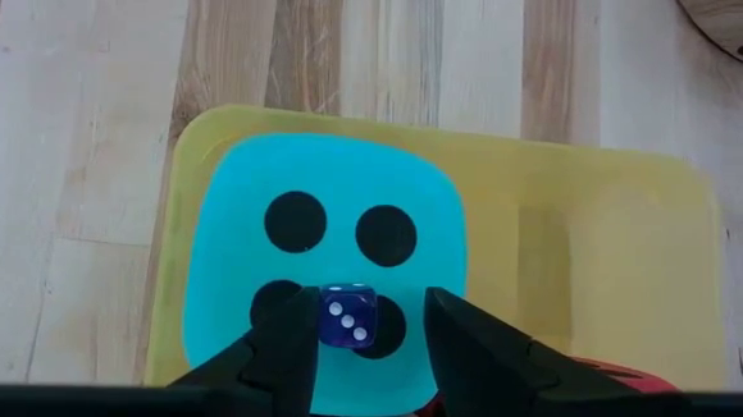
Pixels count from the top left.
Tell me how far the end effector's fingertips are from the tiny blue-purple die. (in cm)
1.0 cm
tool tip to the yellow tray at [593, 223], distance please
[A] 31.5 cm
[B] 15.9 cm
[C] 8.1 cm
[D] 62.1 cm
[B] 15.9 cm
